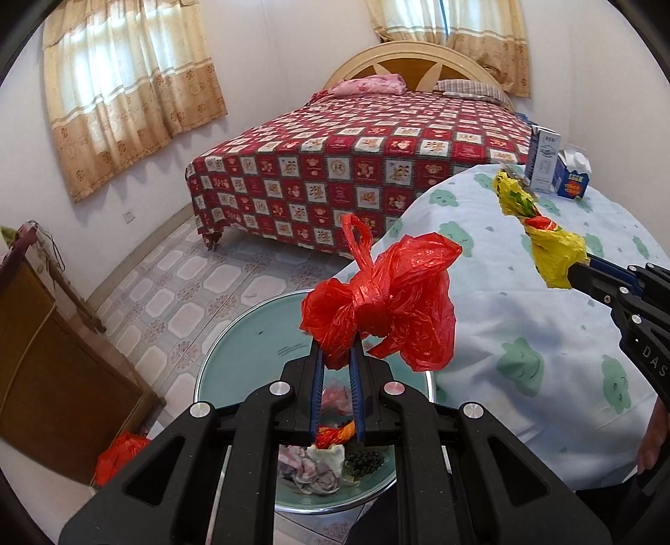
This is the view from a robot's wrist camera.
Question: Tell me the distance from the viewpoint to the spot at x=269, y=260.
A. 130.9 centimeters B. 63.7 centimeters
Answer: A.

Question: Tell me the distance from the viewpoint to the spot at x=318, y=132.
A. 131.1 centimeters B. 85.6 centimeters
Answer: B.

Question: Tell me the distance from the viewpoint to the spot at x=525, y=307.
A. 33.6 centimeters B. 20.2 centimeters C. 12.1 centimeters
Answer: B.

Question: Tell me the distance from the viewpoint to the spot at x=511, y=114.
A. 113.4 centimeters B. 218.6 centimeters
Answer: A.

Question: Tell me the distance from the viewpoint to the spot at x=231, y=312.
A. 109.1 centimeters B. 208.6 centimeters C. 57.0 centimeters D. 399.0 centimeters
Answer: A.

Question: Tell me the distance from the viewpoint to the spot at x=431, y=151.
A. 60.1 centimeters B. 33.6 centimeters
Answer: A.

